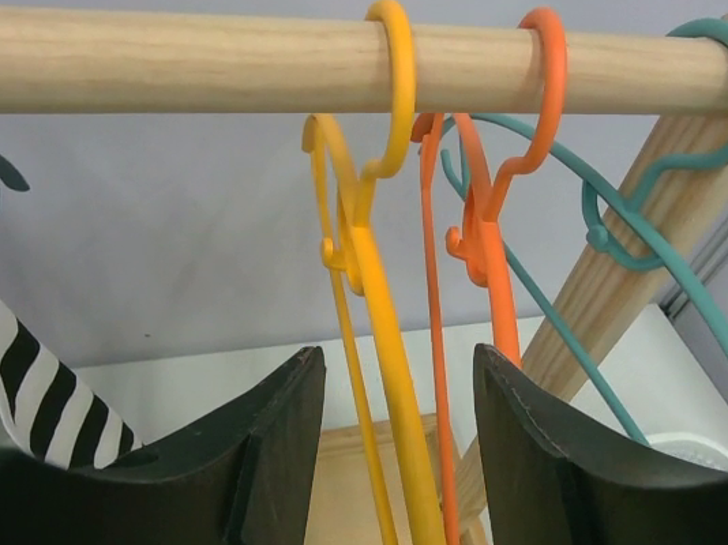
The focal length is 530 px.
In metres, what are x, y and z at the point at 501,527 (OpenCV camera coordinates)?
(0.028, 0.052, 0.105)

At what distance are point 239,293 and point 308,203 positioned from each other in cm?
16.6

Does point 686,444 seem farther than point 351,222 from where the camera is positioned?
Yes

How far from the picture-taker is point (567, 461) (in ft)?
0.227

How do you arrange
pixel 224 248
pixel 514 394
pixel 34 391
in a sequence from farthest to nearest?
pixel 224 248, pixel 34 391, pixel 514 394

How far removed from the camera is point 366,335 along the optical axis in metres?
0.800

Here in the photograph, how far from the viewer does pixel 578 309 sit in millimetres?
313

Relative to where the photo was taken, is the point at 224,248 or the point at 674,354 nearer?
the point at 224,248

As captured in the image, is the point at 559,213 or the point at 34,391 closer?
the point at 34,391

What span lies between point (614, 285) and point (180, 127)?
405 mm

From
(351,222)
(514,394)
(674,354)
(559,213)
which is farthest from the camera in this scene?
(674,354)

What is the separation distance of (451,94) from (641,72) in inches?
2.77

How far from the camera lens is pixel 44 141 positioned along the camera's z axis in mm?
491

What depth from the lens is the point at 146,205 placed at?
56.3 cm

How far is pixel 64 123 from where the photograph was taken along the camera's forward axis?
0.482m

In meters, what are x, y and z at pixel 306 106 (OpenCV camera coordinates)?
(-0.018, -0.051, 0.168)

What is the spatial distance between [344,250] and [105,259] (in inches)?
18.31

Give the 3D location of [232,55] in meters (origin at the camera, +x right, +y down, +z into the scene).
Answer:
(-0.037, -0.062, 0.155)

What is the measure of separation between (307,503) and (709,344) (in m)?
0.936

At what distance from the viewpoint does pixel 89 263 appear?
605mm

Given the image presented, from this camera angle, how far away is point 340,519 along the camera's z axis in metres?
0.607

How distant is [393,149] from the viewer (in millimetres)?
172

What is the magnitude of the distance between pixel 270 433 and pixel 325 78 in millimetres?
112
